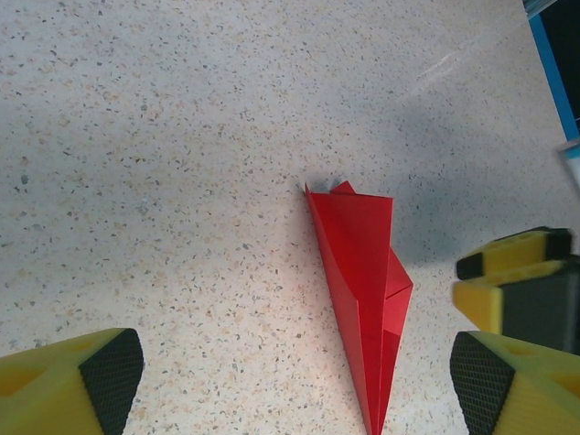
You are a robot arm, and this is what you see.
Operator: I'd like the distance from the camera to point (x=331, y=195). I need it in millimeters.
Robot: 268 mm.
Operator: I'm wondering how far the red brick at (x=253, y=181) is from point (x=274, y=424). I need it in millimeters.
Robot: Red brick not found.
Operator: Find the paper plane. Give the pixel, then the depth in millimeters.
Robot: (x=364, y=282), 244 mm
